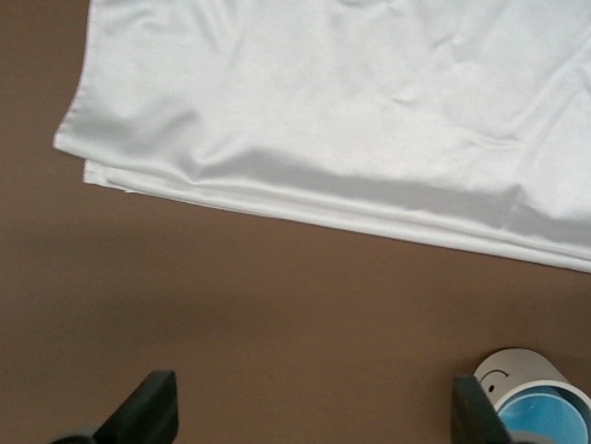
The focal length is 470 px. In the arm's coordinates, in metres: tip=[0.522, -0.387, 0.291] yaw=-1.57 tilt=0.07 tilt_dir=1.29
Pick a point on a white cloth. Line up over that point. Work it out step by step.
White cloth: pixel (505, 90)
Spot straight below the gripper: (354, 262)
Error right in the picture: about 0.143 m
Error up in the picture: about 0.159 m
Picture right, in the arm's axes = (cos(yaw), sin(yaw)) = (cos(-1.57), sin(-1.57)) = (0.001, -1.000)
Picture up, in the arm's axes = (-sin(yaw), cos(yaw)) = (1.000, 0.001)
Move = error right * picture right + error up * picture up = 0.143 * (0.001, -1.000) + 0.159 * (1.000, 0.001) = (0.159, -0.143) m
New position = tip + move = (0.522, -0.387) + (0.159, -0.143) = (0.681, -0.530) m
Distance to move = sqrt(0.159^2 + (-0.143)^2) = 0.214 m
Lined up before the move (within 0.02 m)? 0.214 >= 0.02, so no
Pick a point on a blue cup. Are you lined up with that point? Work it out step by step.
Blue cup: pixel (538, 410)
Spot straight below the gripper: (354, 262)
Error right in the picture: about 0.149 m
Error up in the picture: about -0.109 m
Picture right, in the arm's axes = (cos(yaw), sin(yaw)) = (cos(-1.57), sin(-1.57)) = (0.001, -1.000)
Picture up, in the arm's axes = (-sin(yaw), cos(yaw)) = (1.000, 0.001)
Move = error right * picture right + error up * picture up = 0.149 * (0.001, -1.000) + (-0.109) * (1.000, 0.001) = (-0.109, -0.149) m
New position = tip + move = (0.522, -0.387) + (-0.109, -0.149) = (0.413, -0.536) m
Distance to move = sqrt((-0.109)^2 + (-0.149)^2) = 0.185 m
Lined up (within 0.02 m)? 0.185 >= 0.02, so no
